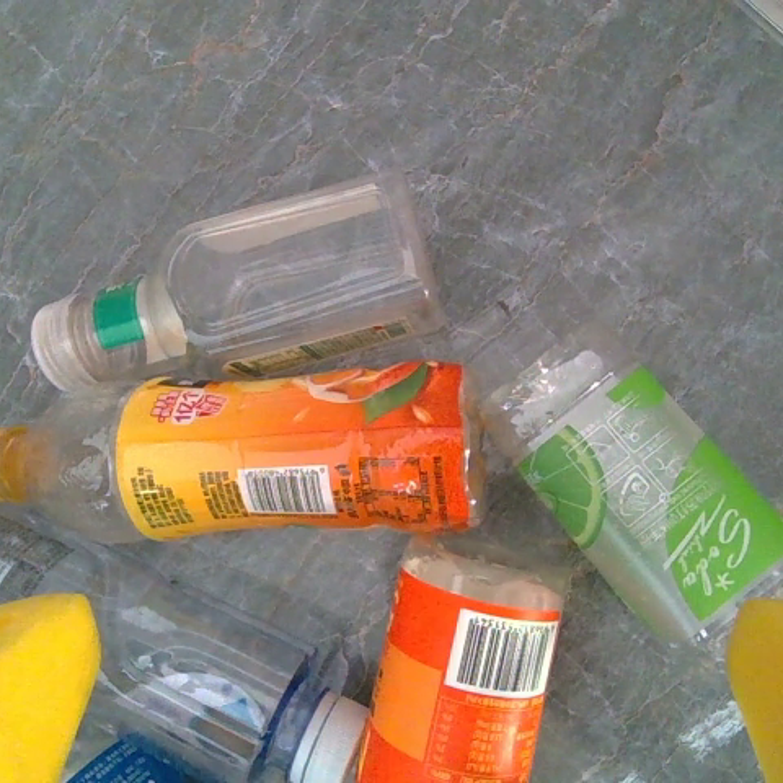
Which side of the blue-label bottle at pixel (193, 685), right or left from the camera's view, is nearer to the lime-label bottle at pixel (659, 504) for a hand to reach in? Right
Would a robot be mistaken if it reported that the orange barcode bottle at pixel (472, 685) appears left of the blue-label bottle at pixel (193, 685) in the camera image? Yes
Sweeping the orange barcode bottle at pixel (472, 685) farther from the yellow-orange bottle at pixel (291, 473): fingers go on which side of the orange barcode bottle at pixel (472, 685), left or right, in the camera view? Left
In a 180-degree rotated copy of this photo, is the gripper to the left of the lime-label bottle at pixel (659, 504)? No
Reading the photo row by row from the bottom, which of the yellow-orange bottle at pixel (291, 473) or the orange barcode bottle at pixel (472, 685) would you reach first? The orange barcode bottle
